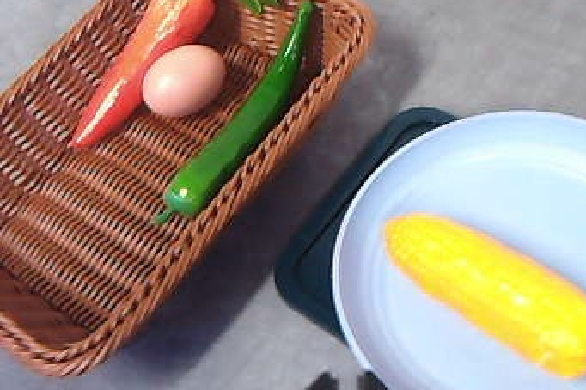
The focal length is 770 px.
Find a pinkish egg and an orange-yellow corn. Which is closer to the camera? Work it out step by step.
Pinkish egg: at (184, 79), depth ≈ 50.6 cm
Orange-yellow corn: at (497, 291), depth ≈ 38.8 cm
Comparison: 38.8 < 50.6
Answer: orange-yellow corn
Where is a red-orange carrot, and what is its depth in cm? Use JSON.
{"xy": [145, 55], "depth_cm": 52.1}
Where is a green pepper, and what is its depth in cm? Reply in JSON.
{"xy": [236, 134], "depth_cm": 48.7}
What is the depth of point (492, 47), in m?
0.540
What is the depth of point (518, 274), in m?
0.389
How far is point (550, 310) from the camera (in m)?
0.373
